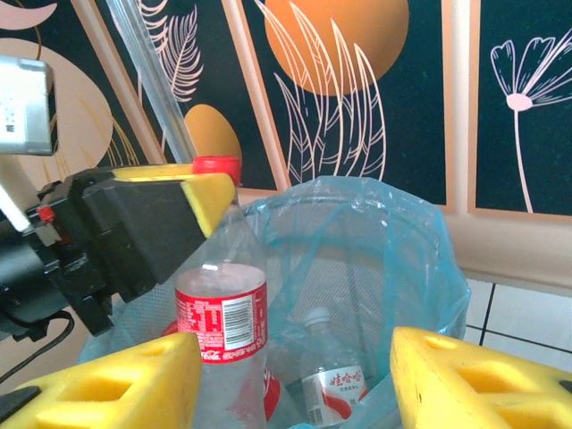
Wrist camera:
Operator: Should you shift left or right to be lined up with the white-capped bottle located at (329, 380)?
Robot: In this image, the white-capped bottle located at (329, 380) sits on the gripper's right.
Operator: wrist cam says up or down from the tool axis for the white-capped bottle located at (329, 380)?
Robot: In the gripper's camera frame, the direction toward the white-capped bottle located at (329, 380) is down.
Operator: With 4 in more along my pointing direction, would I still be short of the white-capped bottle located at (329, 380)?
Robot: Yes
